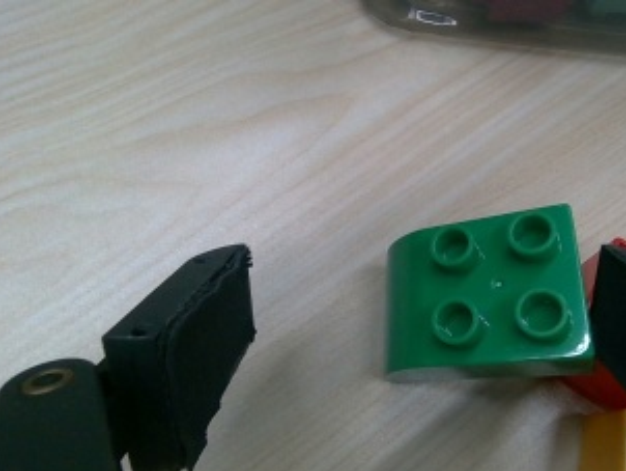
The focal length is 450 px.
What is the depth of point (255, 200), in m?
0.132
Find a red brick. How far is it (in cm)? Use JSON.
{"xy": [600, 386], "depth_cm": 11.0}
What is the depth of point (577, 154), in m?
0.150
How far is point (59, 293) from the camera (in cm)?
11.5
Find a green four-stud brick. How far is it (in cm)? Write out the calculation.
Location: (486, 301)
Opposite edges: (388, 314), (581, 286)
Apparent size = sqrt((581 - 388)^2 + (314 - 286)^2) = 195 px
Physical size ≈ 4.4 cm
Depth = focal length * physical size / apparent size = 450 * 4.4 / 195 = 10.2 cm
